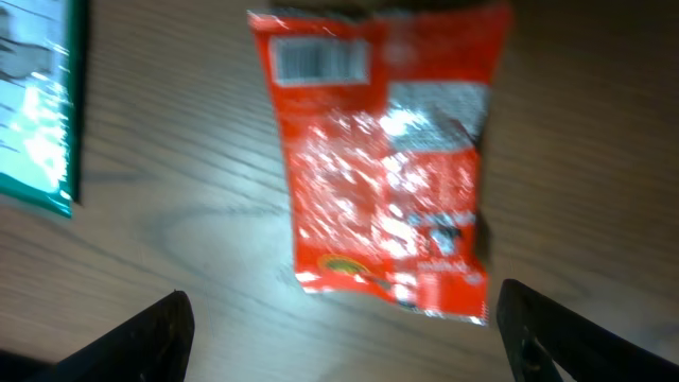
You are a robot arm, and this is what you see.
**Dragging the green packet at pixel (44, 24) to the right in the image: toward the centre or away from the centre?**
toward the centre

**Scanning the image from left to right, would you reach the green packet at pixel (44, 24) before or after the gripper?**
before

